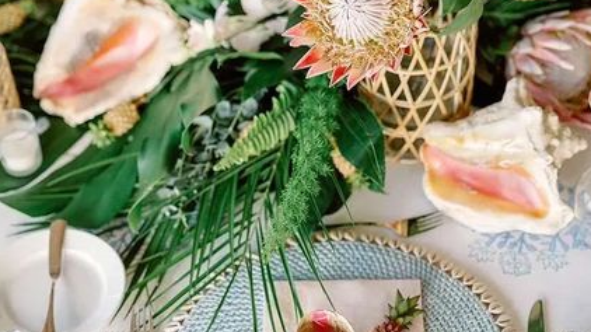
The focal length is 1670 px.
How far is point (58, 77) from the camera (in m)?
1.93
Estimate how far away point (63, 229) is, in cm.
181.9
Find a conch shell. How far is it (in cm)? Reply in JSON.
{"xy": [500, 167], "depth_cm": 180.7}
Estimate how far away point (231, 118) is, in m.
1.90
